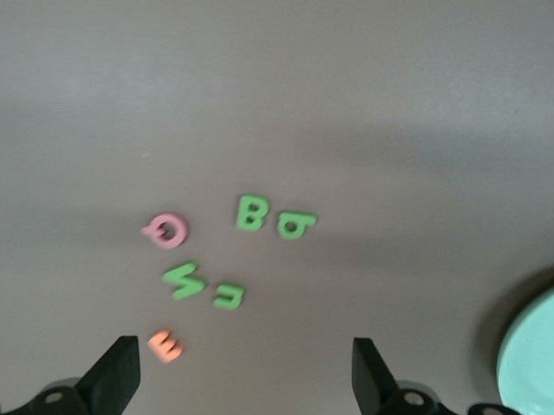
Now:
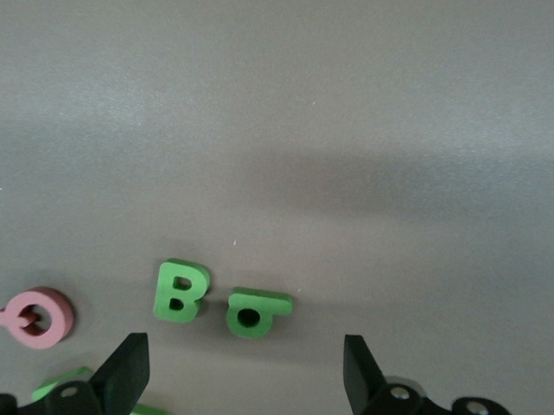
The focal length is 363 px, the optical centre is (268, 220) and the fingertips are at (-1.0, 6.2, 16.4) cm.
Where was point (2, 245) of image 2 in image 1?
[147, 187]
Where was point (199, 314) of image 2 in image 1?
[262, 225]
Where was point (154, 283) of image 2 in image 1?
[237, 208]
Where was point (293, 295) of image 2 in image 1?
[317, 213]
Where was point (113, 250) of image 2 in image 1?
[213, 189]
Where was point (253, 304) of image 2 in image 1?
[293, 219]
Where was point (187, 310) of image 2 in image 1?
[255, 223]
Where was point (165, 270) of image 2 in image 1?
[244, 200]
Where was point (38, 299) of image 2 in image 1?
[168, 219]
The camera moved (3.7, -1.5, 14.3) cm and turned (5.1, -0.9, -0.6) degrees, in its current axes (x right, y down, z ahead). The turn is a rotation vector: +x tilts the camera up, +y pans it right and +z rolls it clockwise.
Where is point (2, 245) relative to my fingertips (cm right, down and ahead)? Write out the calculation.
Match in image 1: (147, 187)
Lens distortion: small
With the camera's turn undone = (147, 187) rotated by (-5.1, 0.9, 0.6) degrees = (154, 218)
Disparity in x = 154 − 2 = 152 px
Pixels from centre = 154 − 268 = -114 px
Depth = (focal length × move right − pixels from centre × move ahead) / disparity = (363 × 3.7 − (-114) × 14.3) / 152 = (1343.1 − (-1630.2)) / 152 = 2973.3 / 152 = 19.6 cm
Right of the camera ≈ -14.6 cm
Down from the camera ≈ 1.3 cm
Offset = (right, down, depth) − fingertips = (-14.6, 1.3, 19.6) − (-1.0, 6.2, 16.4) = (-13.6, -4.9, 3.2) cm
Between the fingers? no
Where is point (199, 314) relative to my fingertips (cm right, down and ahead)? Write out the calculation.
Match in image 1: (262, 225)
Lens distortion: small
With the camera's turn undone = (262, 225) rotated by (-5.1, 0.9, 0.6) degrees = (267, 257)
Disparity in x = 267 − 199 = 68 px
Pixels from centre = 267 − 268 = -1 px
Depth = (focal length × move right − pixels from centre × move ahead) / disparity = (363 × 3.7 − (-1) × 14.3) / 68 = (1343.1 − (-14.3)) / 68 = 1357.4 / 68 = 20.0 cm
Right of the camera = (x − centre x) × depth / focal length = (199 − 268) × 20.0 / 363 = -3.8 cm
Down from the camera = (y − centre y) × depth / focal length = (314 − 220) × 20.0 / 363 = 5.2 cm
Offset = (right, down, depth) − fingertips = (-3.8, 5.2, 20.0) − (-1.0, 6.2, 16.4) = (-2.8, -1.0, 3.6) cm
Between the fingers? no
